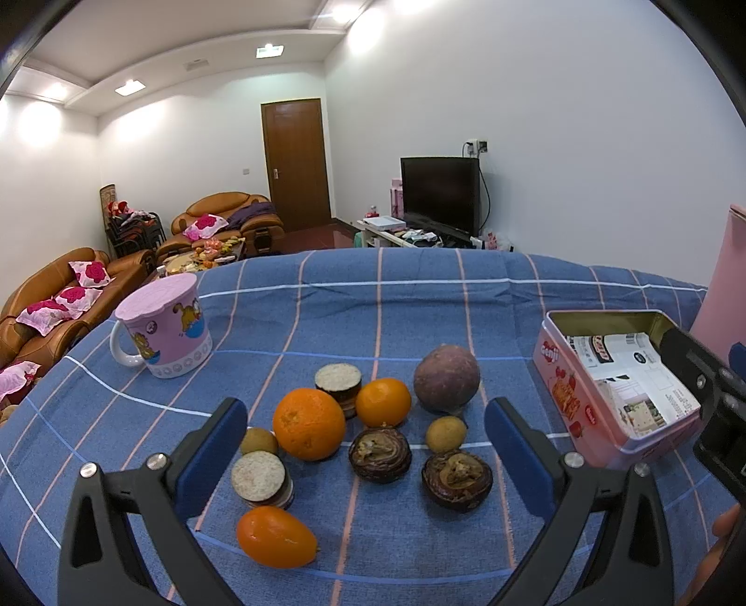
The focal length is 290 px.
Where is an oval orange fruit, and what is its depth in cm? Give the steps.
Pixel: (384, 400)
Edge pixels: (355, 403), (410, 401)
Size in pixels = √((410 − 355)² + (403 − 401)²) = 55 px
Physical size ≈ 3.7 cm
Depth = focal length × physical size / size in pixels = 290 × 3.7 / 55 = 19.5 cm
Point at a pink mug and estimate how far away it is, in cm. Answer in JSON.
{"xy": [164, 320], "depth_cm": 22.0}
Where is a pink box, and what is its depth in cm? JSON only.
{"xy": [571, 388], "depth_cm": 16.5}
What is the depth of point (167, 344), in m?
0.229
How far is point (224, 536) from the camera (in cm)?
11.5
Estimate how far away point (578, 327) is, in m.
0.227
